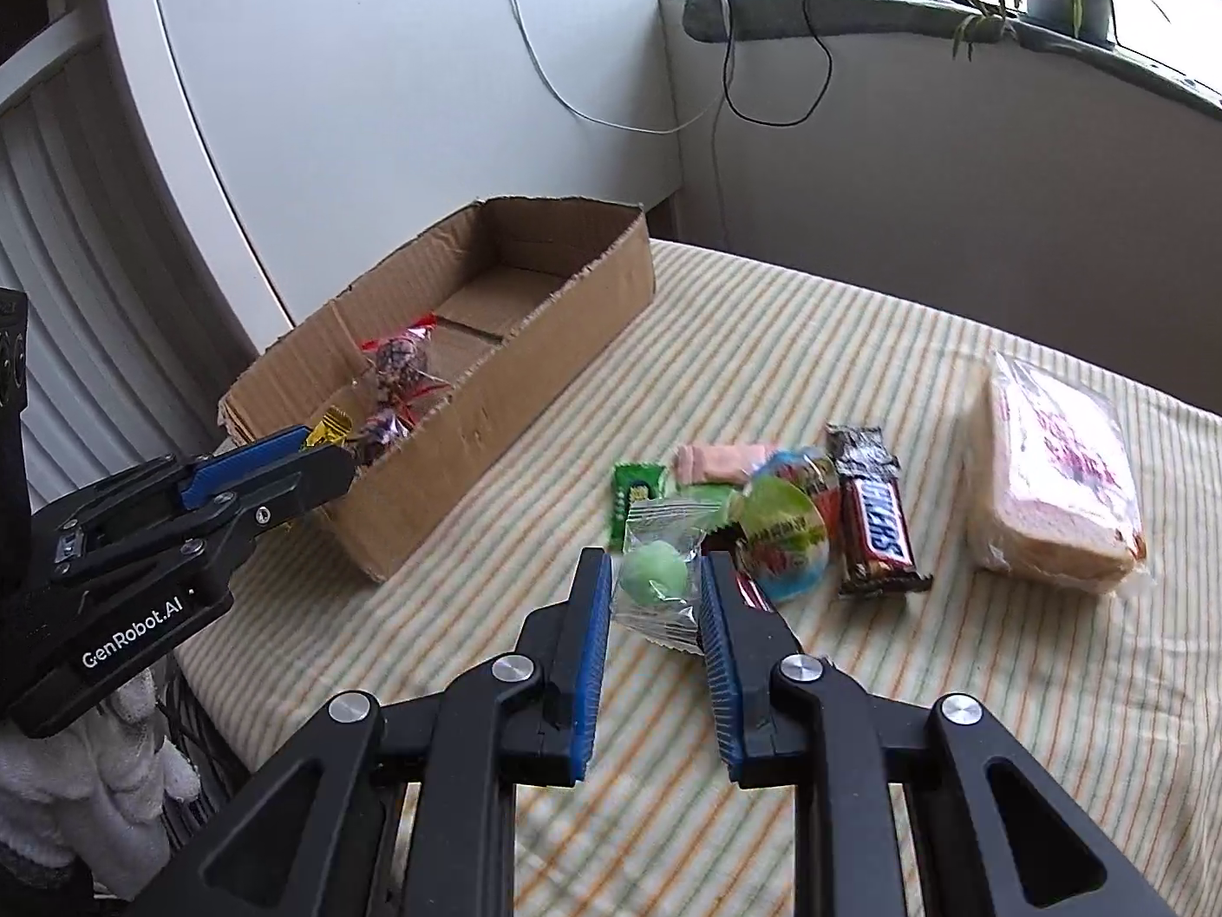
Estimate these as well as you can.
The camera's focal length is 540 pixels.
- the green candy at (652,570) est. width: 1.5 centimeters
